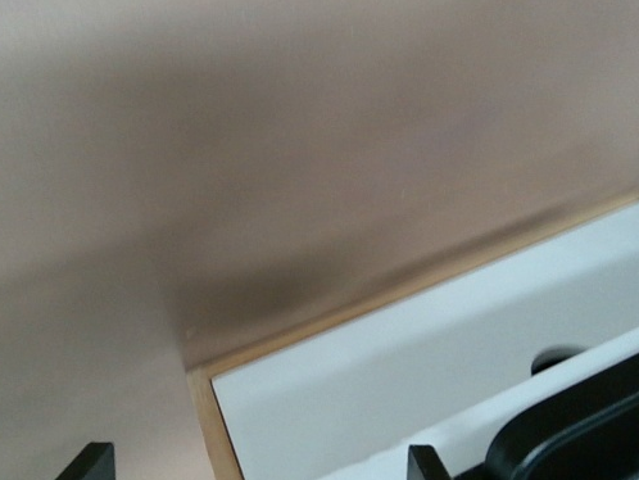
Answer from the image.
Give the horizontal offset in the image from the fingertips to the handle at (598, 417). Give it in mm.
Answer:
131 millimeters to the right
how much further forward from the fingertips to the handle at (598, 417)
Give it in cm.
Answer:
3.2 centimeters
